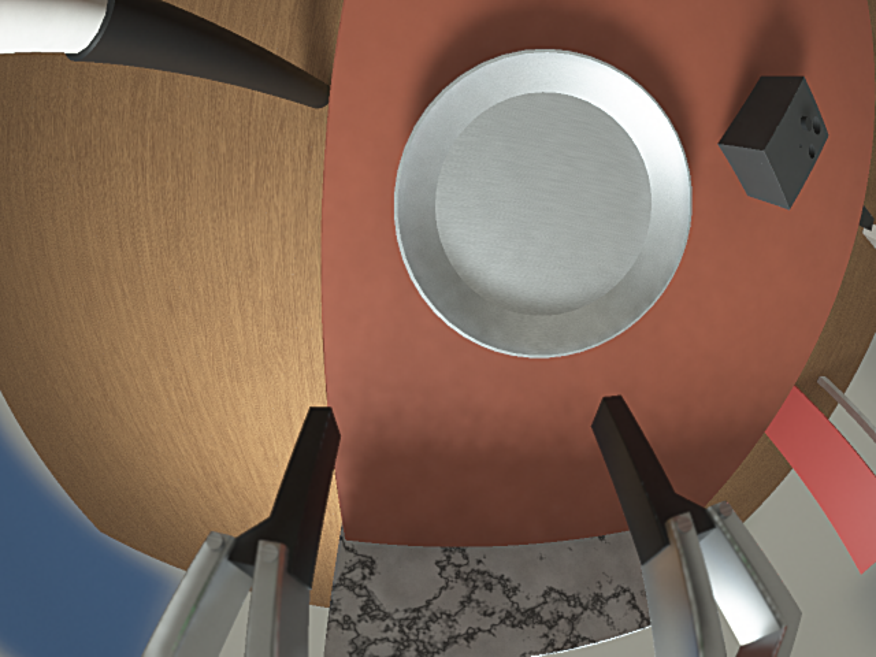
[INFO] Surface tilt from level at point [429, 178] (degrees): 35
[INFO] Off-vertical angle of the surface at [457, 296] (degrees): 53
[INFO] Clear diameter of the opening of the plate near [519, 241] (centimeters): 24.5
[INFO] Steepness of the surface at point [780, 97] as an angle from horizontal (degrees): 90
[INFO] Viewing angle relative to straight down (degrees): 29
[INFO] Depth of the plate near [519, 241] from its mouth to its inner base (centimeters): 2.4
